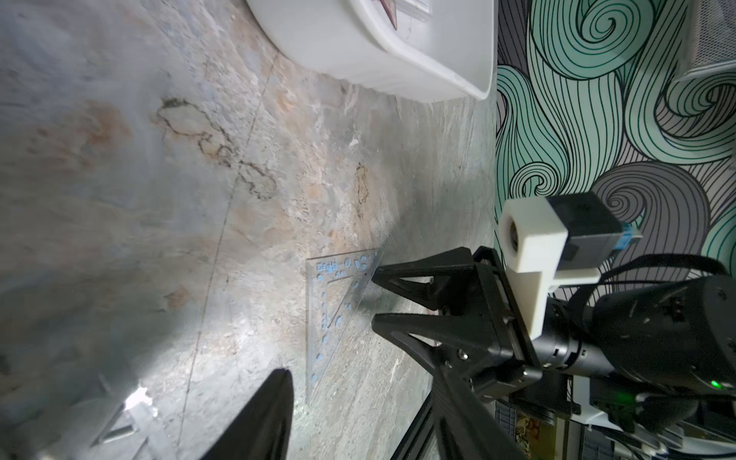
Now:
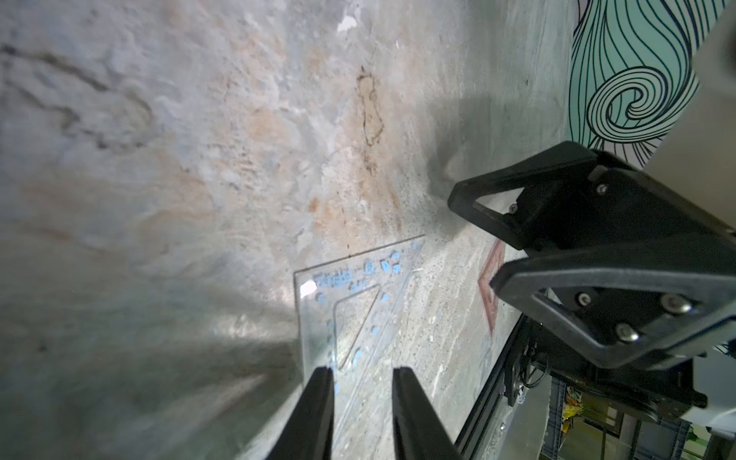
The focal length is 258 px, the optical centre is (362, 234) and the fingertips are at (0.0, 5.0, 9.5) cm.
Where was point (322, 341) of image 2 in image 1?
[319, 304]
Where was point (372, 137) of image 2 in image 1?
[362, 199]
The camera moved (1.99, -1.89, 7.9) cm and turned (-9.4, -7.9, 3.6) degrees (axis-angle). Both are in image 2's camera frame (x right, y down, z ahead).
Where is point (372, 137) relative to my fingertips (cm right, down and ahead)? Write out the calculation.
Same point in image 1: (362, 199)
Lens distortion: small
With the camera's turn undone = (362, 199) rotated by (9.4, 7.9, -3.6) degrees = (395, 153)
Disparity in x = 395 - 372 = 23 px
Pixels from centre = 395 - 362 = 33 px
Depth = (focal length × move right - pixels from centre × move ahead) / disparity = (258 × 1.99 - 33 × 7.9) / 23 = (513.42 - 260.7) / 23 = 252.72 / 23 = 11.0 cm
Right of the camera ≈ 0.4 cm
Down from the camera ≈ -3.9 cm
From the fingertips = (right, down, depth) - fingertips = (0.4, -3.9, 11.0) - (0.0, 5.0, 9.5) = (0.4, -8.9, 1.5) cm
Would the fingertips close on that exact spot? no
